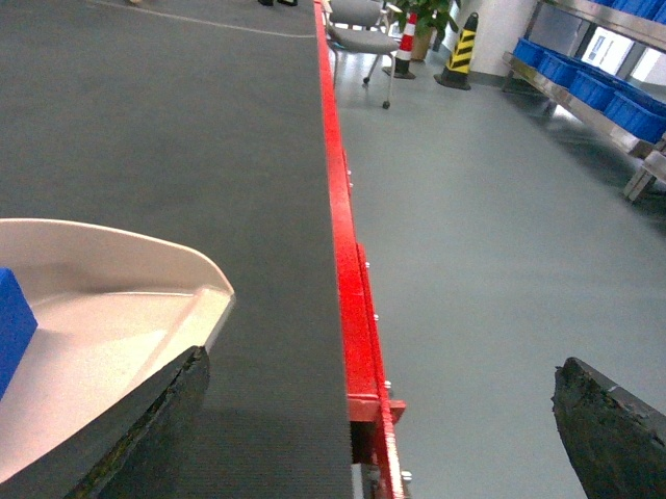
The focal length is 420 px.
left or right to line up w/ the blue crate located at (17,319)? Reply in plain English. left
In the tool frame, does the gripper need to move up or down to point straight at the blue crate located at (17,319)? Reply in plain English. It's down in the gripper's frame.
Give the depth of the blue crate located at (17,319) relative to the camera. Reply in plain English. About 23.7 cm from the camera.
